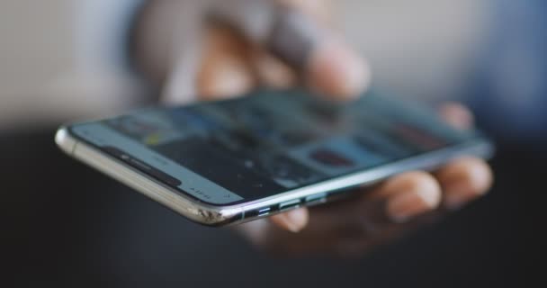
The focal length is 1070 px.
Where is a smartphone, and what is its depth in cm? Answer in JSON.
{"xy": [264, 151], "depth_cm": 36.1}
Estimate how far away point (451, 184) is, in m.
0.398
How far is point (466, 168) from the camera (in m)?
0.397
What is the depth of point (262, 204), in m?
0.320
